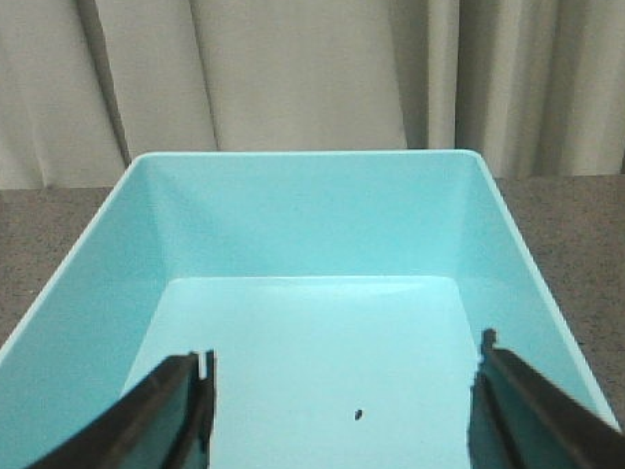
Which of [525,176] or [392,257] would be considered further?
[525,176]

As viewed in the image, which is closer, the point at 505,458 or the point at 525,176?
the point at 505,458

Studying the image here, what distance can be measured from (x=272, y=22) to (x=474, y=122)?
0.748 feet

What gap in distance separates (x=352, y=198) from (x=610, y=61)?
32.6 cm

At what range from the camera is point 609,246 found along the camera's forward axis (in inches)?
21.73

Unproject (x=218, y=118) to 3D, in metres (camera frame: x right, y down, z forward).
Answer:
(-0.092, -0.113, 0.661)

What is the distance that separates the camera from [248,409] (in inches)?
15.48

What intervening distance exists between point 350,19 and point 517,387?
0.545m

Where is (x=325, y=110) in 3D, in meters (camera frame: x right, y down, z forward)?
(0.013, -0.118, 0.641)

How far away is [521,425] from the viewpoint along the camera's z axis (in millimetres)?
95

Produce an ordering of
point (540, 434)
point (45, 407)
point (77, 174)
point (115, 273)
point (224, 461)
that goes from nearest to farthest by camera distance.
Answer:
point (540, 434)
point (45, 407)
point (224, 461)
point (115, 273)
point (77, 174)

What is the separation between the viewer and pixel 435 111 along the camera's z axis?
0.650 m

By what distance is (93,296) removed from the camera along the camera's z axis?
0.379 meters

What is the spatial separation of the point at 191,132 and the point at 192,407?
1.829 feet

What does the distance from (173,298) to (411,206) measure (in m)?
0.187

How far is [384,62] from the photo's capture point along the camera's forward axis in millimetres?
622

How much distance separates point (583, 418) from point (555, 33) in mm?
638

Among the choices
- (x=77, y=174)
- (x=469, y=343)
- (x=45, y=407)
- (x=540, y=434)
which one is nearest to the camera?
(x=540, y=434)

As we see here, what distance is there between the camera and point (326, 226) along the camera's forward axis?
19.42 inches

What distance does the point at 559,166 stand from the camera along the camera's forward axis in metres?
0.708

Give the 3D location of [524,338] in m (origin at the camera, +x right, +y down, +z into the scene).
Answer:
(0.104, 0.051, 0.327)

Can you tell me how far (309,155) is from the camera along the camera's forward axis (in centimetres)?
46.8

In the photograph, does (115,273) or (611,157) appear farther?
(611,157)
